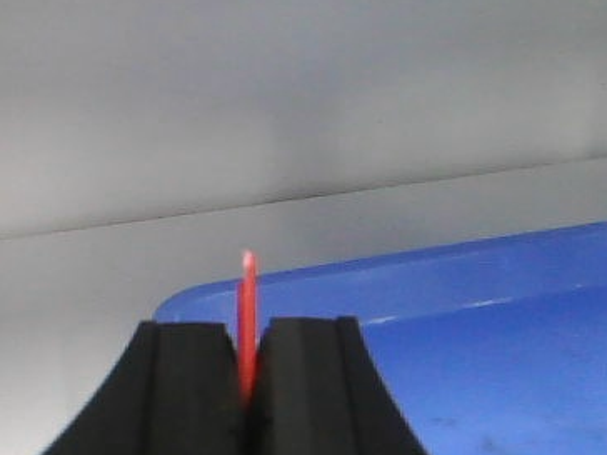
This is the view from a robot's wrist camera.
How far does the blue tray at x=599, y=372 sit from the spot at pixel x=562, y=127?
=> 33.5 cm or so.
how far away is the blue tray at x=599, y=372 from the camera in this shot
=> Estimated at 39.8 cm.
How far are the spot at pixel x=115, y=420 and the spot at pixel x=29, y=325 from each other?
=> Roughly 38.6 cm in a straight line.
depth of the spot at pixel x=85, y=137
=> The depth is 56.0 cm.
